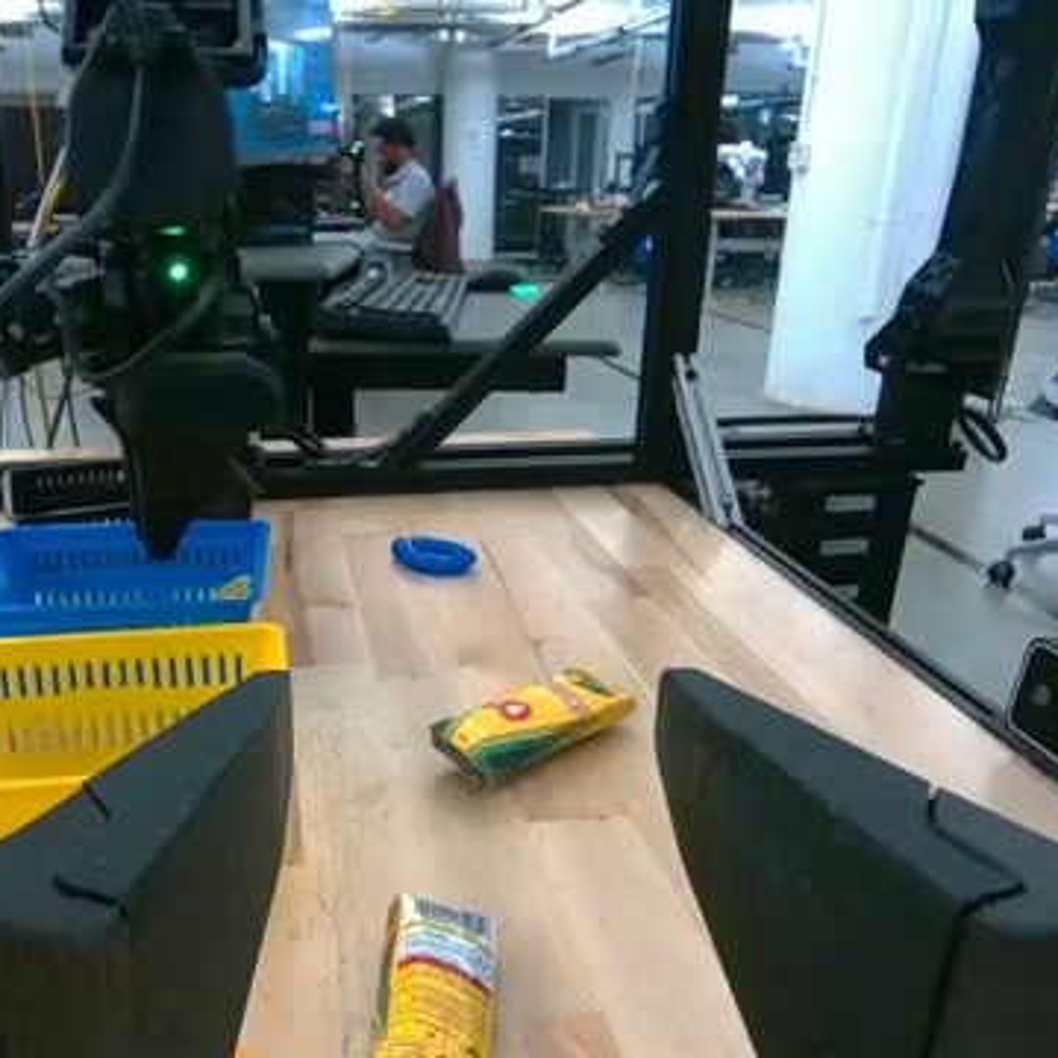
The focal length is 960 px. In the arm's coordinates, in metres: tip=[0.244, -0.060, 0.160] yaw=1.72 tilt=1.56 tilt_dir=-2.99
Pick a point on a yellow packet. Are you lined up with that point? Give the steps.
Yellow packet: pixel (436, 968)
Going straight down, the gripper lands: below the image
Gap right in the image ~ 0.000 m
Gap up in the image ~ 0.118 m
Image right, in the arm's axes = (cos(yaw), sin(yaw)) = (cos(1.72), sin(1.72)) = (-0.149, 0.989)
Image up, in the arm's axes = (-sin(yaw), cos(yaw)) = (-0.989, -0.149)
Move = gap right * image right + gap up * image up = 0.000 * (-0.149, 0.989) + 0.118 * (-0.989, -0.149) = (-0.117, -0.018) m
Target = tip + move = (0.244, -0.060) + (-0.117, -0.018) = (0.127, -0.078) m
Length of the move = sqrt((-0.117)**2 + (-0.018)**2) = 0.118 m
Lined up (within 0.02 m)? 0.118 >= 0.02, so no
